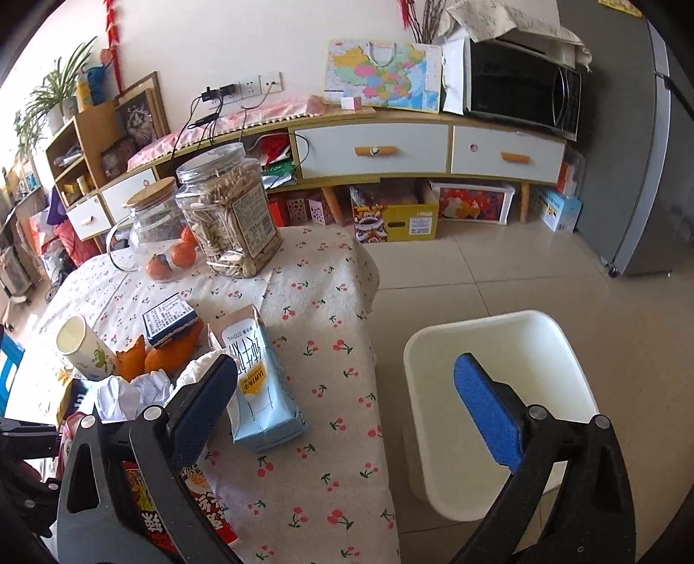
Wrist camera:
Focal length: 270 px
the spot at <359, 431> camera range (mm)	180
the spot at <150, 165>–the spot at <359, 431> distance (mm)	1054
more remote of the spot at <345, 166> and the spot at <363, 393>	spot at <345, 166>
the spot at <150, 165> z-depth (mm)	709
